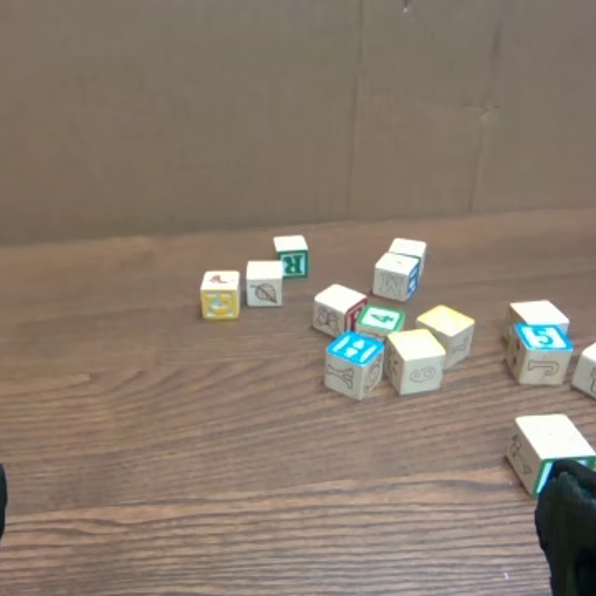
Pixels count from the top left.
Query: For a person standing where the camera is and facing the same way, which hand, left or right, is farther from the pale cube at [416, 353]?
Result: Left
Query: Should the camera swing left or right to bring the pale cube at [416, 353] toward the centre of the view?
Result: Right
